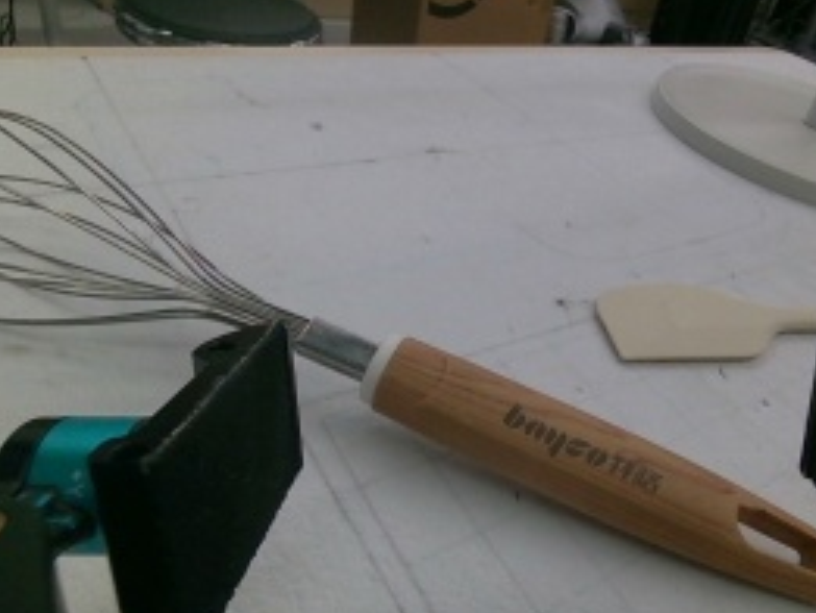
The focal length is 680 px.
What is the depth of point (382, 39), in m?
1.78
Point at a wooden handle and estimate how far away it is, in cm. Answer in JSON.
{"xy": [526, 436], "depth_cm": 15.9}
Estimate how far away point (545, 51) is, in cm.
48.2
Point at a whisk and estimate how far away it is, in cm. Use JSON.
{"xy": [32, 229], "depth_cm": 21.5}
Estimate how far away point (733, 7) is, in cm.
143.2
